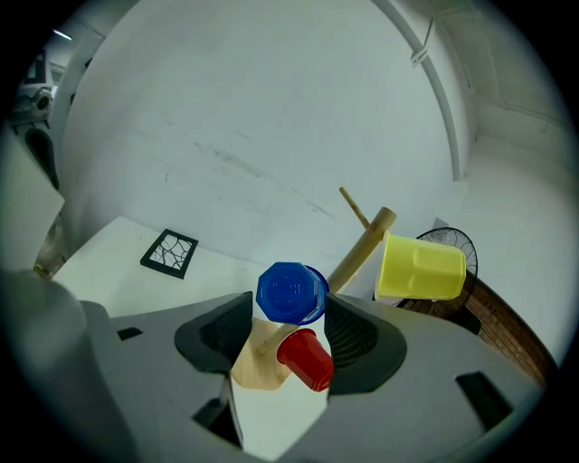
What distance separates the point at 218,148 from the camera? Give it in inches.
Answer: 11.9 inches.
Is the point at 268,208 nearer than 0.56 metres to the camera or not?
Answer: Yep.
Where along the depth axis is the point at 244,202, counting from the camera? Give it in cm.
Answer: 38.9 centimetres.
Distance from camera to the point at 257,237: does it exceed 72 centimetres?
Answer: Nope.
